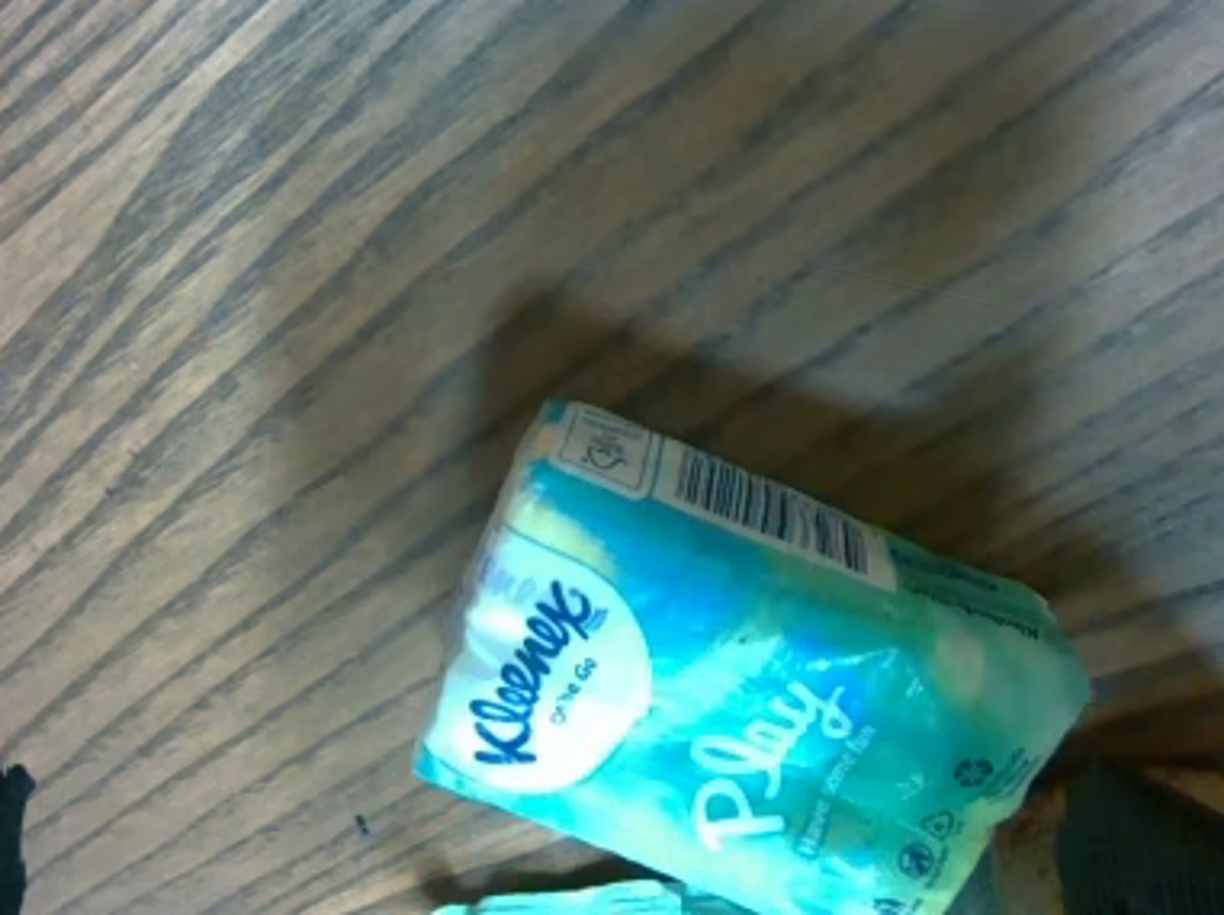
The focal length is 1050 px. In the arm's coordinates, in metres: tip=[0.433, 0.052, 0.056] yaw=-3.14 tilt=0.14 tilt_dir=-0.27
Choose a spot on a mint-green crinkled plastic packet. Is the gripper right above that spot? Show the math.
Mint-green crinkled plastic packet: at (756, 695)
Going straight down, the gripper lands at: (603, 610)
Gap right in the picture ≈ 0.019 m
Gap up in the picture ≈ -0.010 m
Picture right, in the arm's axes = (cos(yaw), sin(yaw)) = (cos(-3.14), sin(-3.14)) = (-1.000, -0.002)
Picture up, in the arm's axes = (-sin(yaw), cos(yaw)) = (0.002, -1.000)
Move = gap right × picture right + gap up × picture up = 0.019 × (-1.000, -0.002) + (-0.010) × (0.002, -1.000) = (-0.019, 0.010) m
New position = tip + move = (0.433, 0.052) + (-0.019, 0.010) = (0.414, 0.062) m
Length of the move = √((-0.019)² + 0.010²) = 0.021 m
Lined up (within 0.02 m)? 0.021 ≥ 0.02, so no
